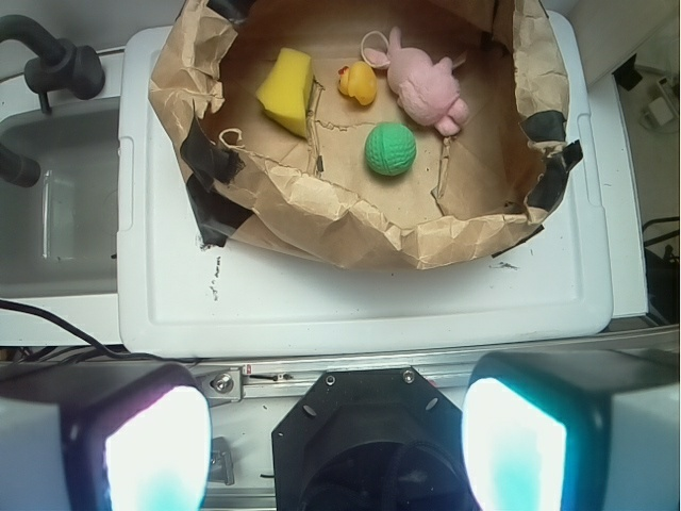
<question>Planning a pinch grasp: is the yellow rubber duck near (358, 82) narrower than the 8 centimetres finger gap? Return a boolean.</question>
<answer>True</answer>
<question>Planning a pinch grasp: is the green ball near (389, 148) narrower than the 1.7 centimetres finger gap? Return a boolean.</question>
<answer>False</answer>
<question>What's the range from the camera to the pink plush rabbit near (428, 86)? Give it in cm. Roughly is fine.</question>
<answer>The pink plush rabbit near (428, 86) sits about 26 centimetres away.</answer>
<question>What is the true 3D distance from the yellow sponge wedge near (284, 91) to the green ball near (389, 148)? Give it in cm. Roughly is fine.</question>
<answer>I get 9 centimetres.</answer>
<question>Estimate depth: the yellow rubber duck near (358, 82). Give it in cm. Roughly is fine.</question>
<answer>The yellow rubber duck near (358, 82) sits about 27 centimetres away.</answer>
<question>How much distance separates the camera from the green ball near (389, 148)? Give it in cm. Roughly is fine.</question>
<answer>Its depth is about 26 centimetres.</answer>
